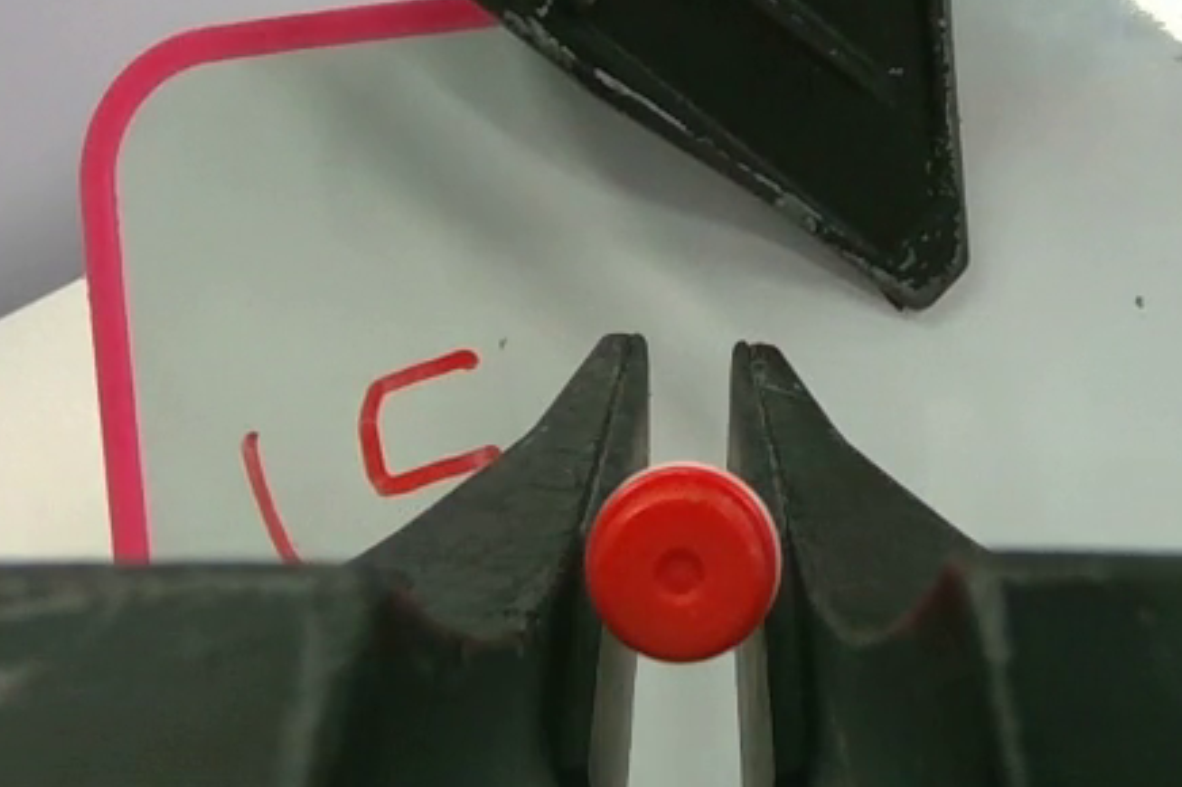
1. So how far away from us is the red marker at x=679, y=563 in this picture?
It's roughly 8 centimetres from the lens.
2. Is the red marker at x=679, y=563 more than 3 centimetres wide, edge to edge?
No.
